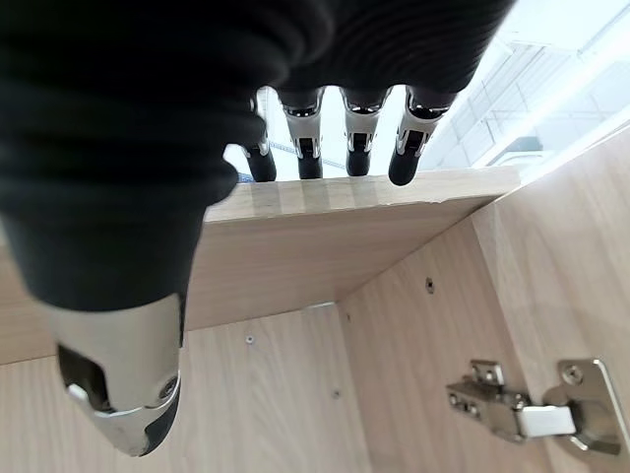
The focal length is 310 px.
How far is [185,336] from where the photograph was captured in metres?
0.425

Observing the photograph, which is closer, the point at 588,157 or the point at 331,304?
the point at 588,157

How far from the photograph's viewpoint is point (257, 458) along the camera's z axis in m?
0.424

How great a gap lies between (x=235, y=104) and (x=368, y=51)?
33 mm

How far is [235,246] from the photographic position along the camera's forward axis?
0.188 meters

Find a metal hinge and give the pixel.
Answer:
(511, 409)

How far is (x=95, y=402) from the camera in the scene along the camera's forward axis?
0.218 ft

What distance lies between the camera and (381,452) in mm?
401

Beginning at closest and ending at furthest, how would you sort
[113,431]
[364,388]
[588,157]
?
1. [113,431]
2. [588,157]
3. [364,388]

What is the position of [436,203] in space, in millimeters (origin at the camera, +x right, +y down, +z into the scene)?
(81, -29, 185)

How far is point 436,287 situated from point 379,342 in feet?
0.457

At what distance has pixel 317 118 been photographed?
148 millimetres

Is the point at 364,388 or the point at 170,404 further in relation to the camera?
the point at 364,388

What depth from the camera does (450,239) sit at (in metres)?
0.239

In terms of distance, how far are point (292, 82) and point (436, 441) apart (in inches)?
13.06

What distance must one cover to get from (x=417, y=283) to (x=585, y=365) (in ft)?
0.484

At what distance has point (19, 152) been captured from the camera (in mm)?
42

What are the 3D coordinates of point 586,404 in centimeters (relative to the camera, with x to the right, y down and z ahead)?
(13.2, 7.1, 14.1)
